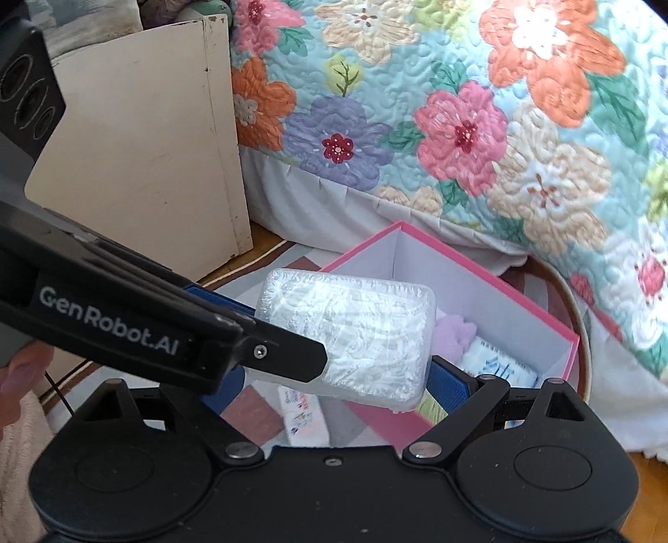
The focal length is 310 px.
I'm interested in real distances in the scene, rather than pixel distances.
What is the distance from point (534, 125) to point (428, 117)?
17.4 cm

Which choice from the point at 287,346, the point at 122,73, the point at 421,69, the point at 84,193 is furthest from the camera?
the point at 421,69

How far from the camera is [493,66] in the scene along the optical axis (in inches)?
9.49

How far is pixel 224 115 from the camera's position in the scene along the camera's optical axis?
35.0 cm

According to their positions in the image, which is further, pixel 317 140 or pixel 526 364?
pixel 317 140

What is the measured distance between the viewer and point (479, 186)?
13.66 inches

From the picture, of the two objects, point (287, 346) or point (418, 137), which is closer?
point (287, 346)

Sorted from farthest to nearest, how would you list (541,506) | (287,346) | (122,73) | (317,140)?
(317,140) > (122,73) > (287,346) > (541,506)

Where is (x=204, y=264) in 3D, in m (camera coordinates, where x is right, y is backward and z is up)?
(-0.204, -0.464, 0.040)

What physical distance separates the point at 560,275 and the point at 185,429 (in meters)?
0.397

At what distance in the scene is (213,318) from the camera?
6.4cm

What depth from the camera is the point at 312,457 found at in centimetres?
5.4

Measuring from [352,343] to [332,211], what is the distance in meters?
0.383

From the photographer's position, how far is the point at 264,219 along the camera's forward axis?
0.546 m

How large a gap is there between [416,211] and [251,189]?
0.290m

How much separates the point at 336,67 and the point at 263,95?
0.381ft

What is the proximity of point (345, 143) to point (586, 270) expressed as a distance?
0.356 metres

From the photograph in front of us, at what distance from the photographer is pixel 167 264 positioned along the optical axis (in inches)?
16.04

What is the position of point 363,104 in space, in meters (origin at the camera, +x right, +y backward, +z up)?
(0.042, -0.366, 0.252)

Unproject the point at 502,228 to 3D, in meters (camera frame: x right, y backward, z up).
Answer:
(0.219, -0.352, 0.079)

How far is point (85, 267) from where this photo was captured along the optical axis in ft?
0.142

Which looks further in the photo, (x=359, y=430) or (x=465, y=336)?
(x=465, y=336)

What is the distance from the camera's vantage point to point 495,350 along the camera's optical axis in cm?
36.4
